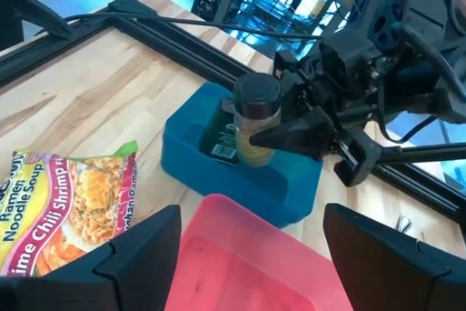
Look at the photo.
Compare the blue rectangular plastic bin @ (x=280, y=187) and the lime-chili ramen pack: which one is farther from the gripper's fingertips?

blue rectangular plastic bin

Getting the lime-chili ramen pack to the black lid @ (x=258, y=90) means moving it which way on screen, right or left?

right

The black lid is fixed. To meet it, should the blue rectangular plastic bin @ (x=280, y=187) go farther from the camera or closer to the camera? Reply with one of those two words.

closer

Considering only the image's vertical axis, to reach the black lid, which way does the blue rectangular plastic bin @ (x=280, y=187) need to move?

up

